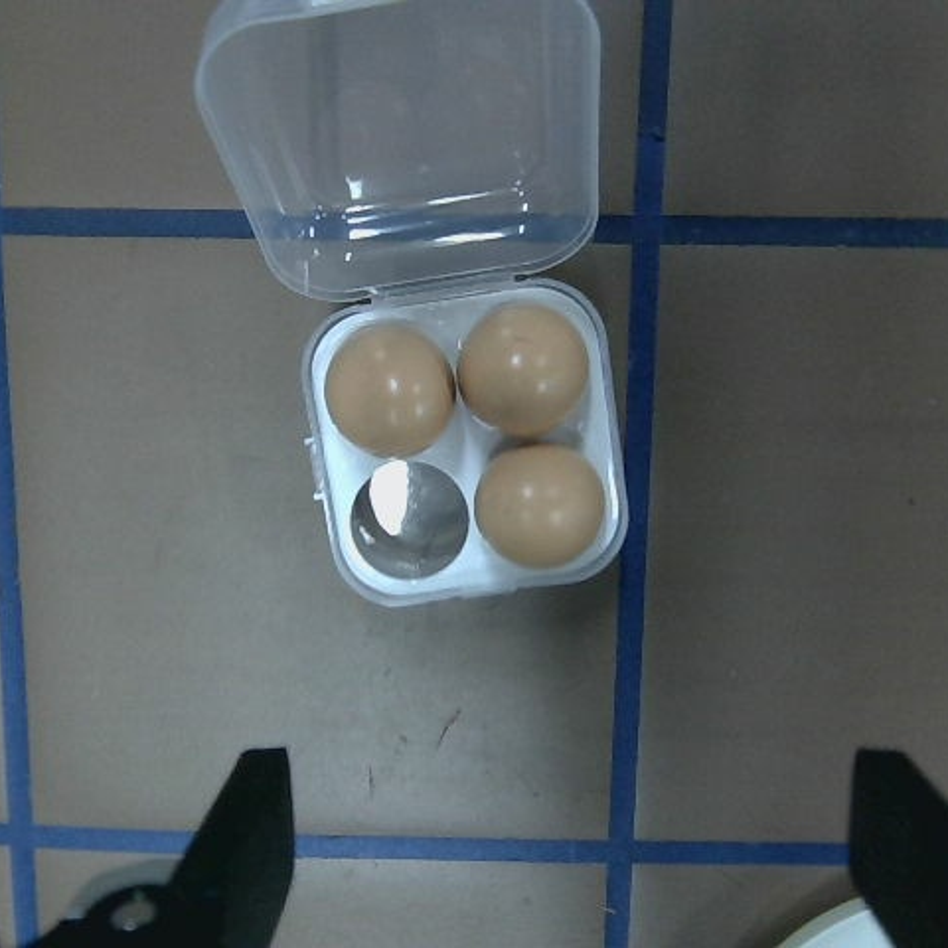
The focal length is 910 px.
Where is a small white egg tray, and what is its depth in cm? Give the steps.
Pixel: (445, 316)
Edge pixels: (445, 290), (483, 594)
Size in the image = sqrt((483 - 445)**2 + (594 - 290)**2) = 306 px
Actual size ~ 10.4 cm
Depth = focal length * actual size / size in the image = 910 * 10.4 / 306 = 30.9 cm
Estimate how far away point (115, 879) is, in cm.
37.1
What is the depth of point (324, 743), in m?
0.360
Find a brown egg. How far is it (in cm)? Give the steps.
Pixel: (538, 498)
Edge pixels: (474, 506), (603, 506)
Size in the image = 603 - 474 = 129 px
Actual size ~ 4.1 cm
Depth = focal length * actual size / size in the image = 910 * 4.1 / 129 = 28.9 cm
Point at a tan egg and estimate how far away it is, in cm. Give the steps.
Pixel: (388, 380)
Edge pixels: (390, 324), (390, 455)
Size in the image = 455 - 324 = 131 px
Actual size ~ 4.2 cm
Depth = focal length * actual size / size in the image = 910 * 4.2 / 131 = 29.2 cm
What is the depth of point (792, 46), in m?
0.318
